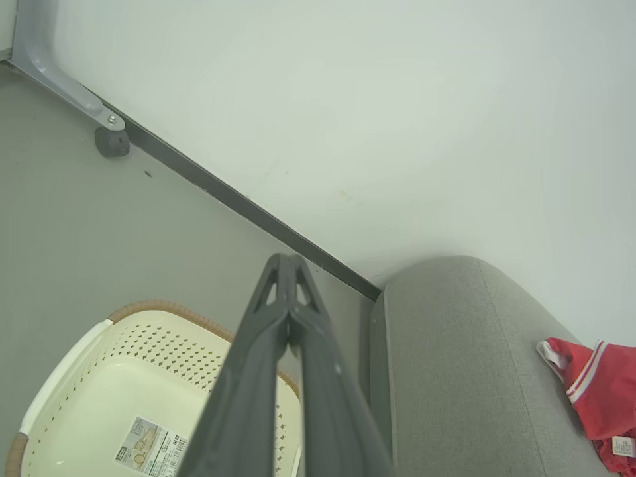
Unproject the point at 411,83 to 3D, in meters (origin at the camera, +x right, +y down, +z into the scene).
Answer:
(0.150, -0.251, 0.544)

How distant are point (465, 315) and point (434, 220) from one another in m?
0.211

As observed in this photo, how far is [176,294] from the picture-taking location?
0.537 m

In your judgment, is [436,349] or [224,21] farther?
[436,349]

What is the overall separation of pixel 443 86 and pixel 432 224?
286 millimetres

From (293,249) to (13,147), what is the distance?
0.579 meters

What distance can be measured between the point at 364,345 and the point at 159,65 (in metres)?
0.736

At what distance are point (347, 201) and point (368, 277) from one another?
0.248 metres

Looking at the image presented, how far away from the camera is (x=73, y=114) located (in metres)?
0.577

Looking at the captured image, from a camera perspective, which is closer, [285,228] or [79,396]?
[79,396]

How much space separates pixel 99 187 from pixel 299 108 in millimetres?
387

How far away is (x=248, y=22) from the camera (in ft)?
1.630

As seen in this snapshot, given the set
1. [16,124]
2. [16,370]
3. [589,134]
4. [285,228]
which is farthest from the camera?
[285,228]

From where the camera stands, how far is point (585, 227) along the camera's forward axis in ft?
2.277

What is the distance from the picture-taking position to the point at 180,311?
375 mm

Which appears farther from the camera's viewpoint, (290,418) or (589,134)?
(589,134)

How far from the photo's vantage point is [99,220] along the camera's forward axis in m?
0.507

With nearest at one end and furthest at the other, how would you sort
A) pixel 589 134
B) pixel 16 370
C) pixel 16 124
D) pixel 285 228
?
1. pixel 16 370
2. pixel 16 124
3. pixel 589 134
4. pixel 285 228

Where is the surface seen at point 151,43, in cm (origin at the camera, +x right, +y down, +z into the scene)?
(-28.0, -33.2, 52.0)

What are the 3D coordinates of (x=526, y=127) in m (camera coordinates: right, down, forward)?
(0.351, -0.187, 0.576)

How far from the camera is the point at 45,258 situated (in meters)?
0.419

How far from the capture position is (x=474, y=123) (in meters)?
0.579

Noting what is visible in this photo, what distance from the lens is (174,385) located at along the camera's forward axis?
45.4 centimetres
